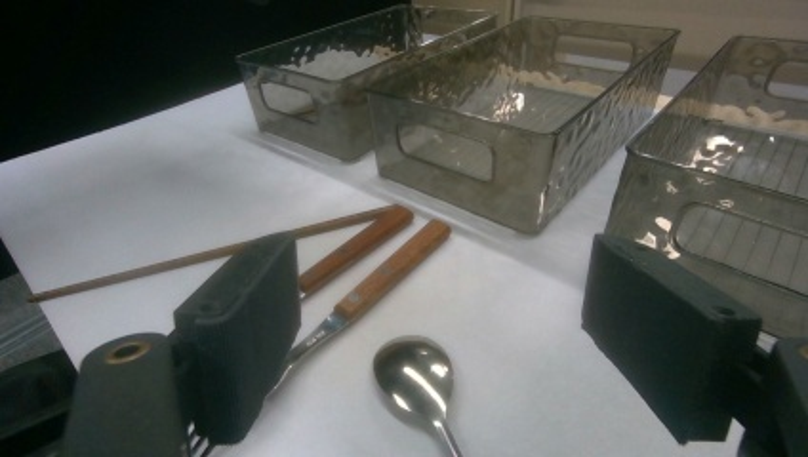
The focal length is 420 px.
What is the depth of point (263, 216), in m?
0.326
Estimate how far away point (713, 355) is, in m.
0.066
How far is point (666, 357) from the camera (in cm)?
7.5
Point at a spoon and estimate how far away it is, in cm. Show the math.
Location: (414, 374)
Edge pixels: (388, 401), (451, 395)
Size in pixels = sqrt((451 - 388)^2 + (401 - 395)^2) = 63 px
Real size: about 3.0 cm
Distance = focal length * real size / size in pixels = 420 * 3.0 / 63 = 20.0 cm
